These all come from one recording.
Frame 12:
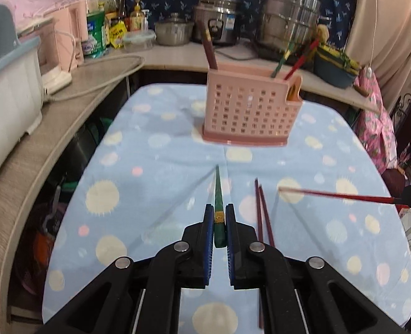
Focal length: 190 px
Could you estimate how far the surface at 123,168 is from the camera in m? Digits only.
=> 0.318
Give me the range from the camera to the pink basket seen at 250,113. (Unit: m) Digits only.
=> 0.326
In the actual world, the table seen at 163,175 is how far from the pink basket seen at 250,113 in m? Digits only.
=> 0.187
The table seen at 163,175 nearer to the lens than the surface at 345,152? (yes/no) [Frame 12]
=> yes
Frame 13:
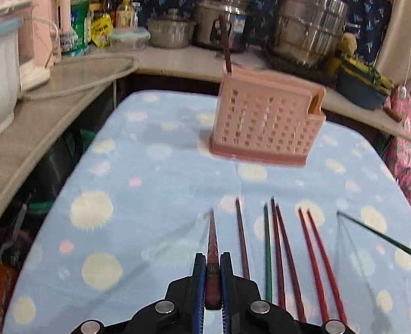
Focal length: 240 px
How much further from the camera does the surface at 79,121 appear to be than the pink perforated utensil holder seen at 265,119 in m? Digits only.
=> 0.333
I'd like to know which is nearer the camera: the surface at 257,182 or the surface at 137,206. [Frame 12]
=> surface at 137,206
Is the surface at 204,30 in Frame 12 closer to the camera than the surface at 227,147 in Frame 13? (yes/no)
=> yes
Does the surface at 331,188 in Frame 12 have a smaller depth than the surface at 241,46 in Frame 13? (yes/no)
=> yes
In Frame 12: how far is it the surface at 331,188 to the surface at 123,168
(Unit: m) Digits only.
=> 0.391
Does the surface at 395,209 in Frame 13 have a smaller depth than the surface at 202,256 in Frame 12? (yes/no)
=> no
